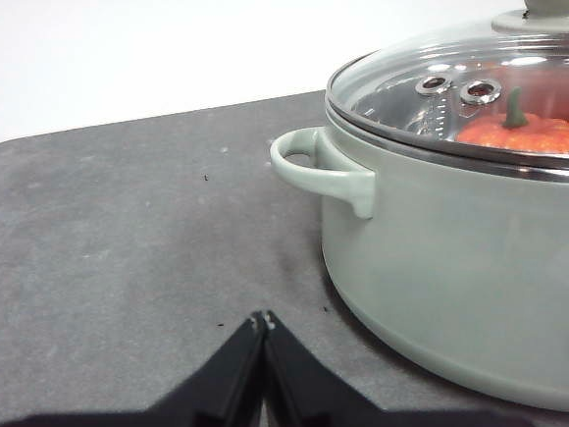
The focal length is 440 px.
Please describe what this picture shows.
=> A pale green pot with a glass lid, containing an orange pumpkin-like object, stands on a dark grey surface in front of a white background, with dark gripper fingers visible at the bottom.
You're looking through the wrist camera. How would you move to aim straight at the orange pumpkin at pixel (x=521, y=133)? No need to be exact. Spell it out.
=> Right: fifteen centimetres; up: four centimetres.
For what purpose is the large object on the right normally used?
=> Cooking food
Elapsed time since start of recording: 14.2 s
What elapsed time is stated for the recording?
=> 14.2 seconds
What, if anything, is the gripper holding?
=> Nothing
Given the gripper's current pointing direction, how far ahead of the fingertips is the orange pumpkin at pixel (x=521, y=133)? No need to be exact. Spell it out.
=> Fifteen centimetres.
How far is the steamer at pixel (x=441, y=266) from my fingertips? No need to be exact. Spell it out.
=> Ten centimetres.
